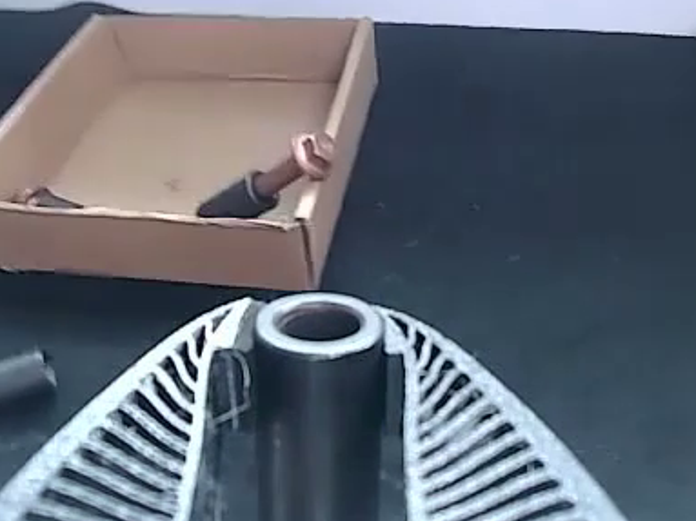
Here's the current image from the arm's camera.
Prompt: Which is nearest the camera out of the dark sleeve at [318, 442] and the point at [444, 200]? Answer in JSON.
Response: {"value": "dark sleeve at [318, 442]"}

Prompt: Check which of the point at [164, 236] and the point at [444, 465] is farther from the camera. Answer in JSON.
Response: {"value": "point at [164, 236]"}

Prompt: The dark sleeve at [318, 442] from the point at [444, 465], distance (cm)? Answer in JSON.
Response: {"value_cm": 2.8}

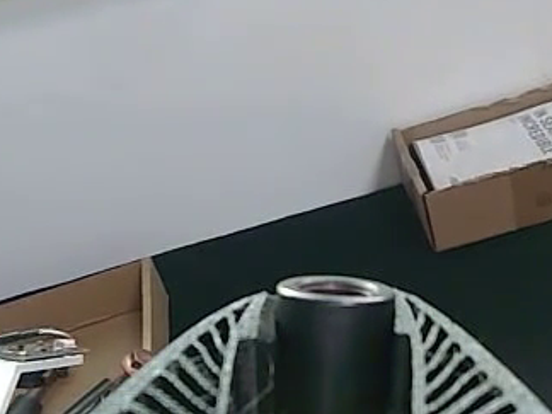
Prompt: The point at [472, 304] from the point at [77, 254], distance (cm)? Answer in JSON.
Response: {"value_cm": 31.7}

